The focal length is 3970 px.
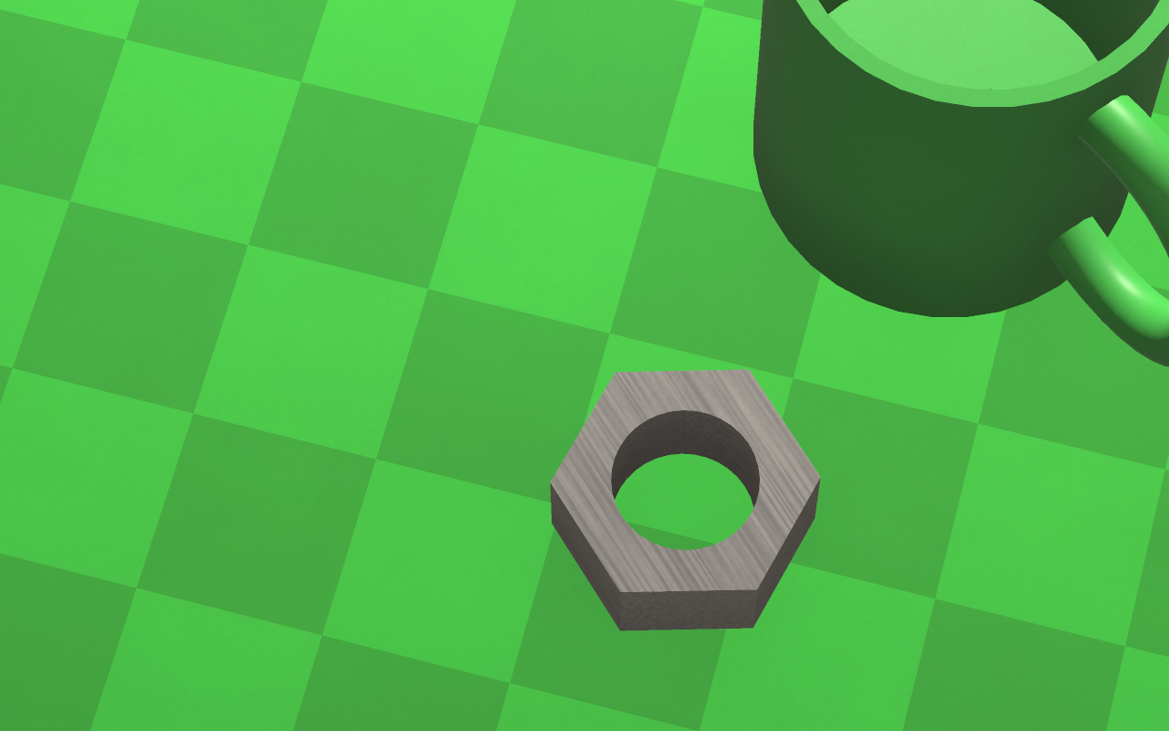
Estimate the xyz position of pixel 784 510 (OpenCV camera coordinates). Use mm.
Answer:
(33, 24, 649)

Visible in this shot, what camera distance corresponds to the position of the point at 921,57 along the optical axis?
27.45 inches

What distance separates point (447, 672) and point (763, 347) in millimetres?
79

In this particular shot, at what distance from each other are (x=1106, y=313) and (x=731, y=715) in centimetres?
9.1

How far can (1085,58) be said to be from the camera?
69.7 centimetres

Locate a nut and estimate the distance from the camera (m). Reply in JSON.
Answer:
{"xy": [698, 427], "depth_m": 0.662}

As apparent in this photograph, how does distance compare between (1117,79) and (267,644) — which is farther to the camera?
(267,644)

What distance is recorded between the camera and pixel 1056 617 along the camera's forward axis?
26.10 inches

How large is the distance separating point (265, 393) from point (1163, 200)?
161 mm

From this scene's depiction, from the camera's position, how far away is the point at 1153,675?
0.659m

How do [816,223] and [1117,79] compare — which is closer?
[1117,79]

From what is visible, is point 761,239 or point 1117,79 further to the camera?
point 761,239

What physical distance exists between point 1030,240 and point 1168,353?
0.032 metres

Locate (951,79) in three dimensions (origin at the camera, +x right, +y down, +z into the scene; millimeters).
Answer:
(64, -50, 696)

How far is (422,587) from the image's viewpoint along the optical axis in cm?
66.5

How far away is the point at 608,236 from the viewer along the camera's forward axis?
0.689 metres

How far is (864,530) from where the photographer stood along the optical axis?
66.9 cm

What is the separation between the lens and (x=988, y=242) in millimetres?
654
